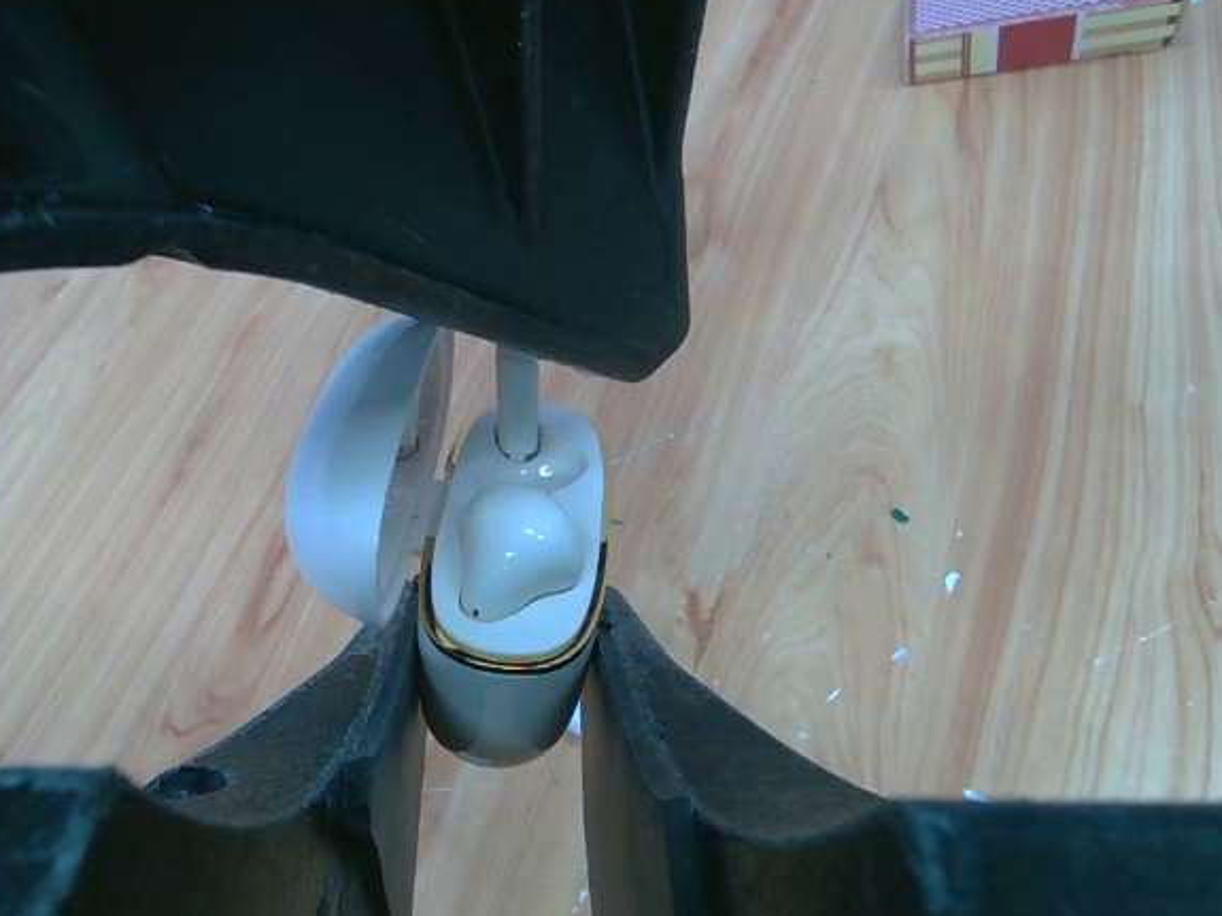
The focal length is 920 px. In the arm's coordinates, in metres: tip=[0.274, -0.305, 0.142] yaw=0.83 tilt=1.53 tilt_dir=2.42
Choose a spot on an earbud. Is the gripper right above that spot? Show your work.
Earbud: at (517, 553)
Spot straight below the gripper: (511, 600)
Gap right in the picture ≈ 0.016 m
Gap up in the picture ≈ -0.017 m (as if seen from straight overhead; perspective puts the point's pixel above the landing spot)
Picture right, in the arm's axes = (cos(yaw), sin(yaw)) = (cos(0.83), sin(0.83)) = (0.675, 0.738)
Picture up, in the arm's axes = (-sin(yaw), cos(yaw)) = (-0.738, 0.675)
Move = gap right × picture right + gap up × picture up = 0.016 × (0.675, 0.738) + (-0.017) × (-0.738, 0.675) = (0.023, 0.000) m
New position = tip + move = (0.274, -0.305) + (0.023, 0.000) = (0.297, -0.305) m
Distance to move = √(0.023² + 0.000²) = 0.023 m
Lined up (within 0.02 m)? 0.023 ≥ 0.02, so no
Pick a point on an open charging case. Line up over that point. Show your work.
Open charging case: at (506, 715)
Spot straight below the gripper: (511, 600)
Gap right in the picture ≈ 0.009 m
Gap up in the picture ≈ -0.031 m
Picture right, in the arm's axes = (cos(yaw), sin(yaw)) = (cos(0.83), sin(0.83)) = (0.675, 0.738)
Picture up, in the arm's axes = (-sin(yaw), cos(yaw)) = (-0.738, 0.675)
Move = gap right × picture right + gap up × picture up = 0.009 × (0.675, 0.738) + (-0.031) × (-0.738, 0.675) = (0.029, -0.014) m
New position = tip + move = (0.274, -0.305) + (0.029, -0.014) = (0.303, -0.319) m
Distance to move = √(0.029² + (-0.014)²) = 0.032 m
Lined up before moving (within 0.02 m)? 0.032 ≥ 0.02, so no
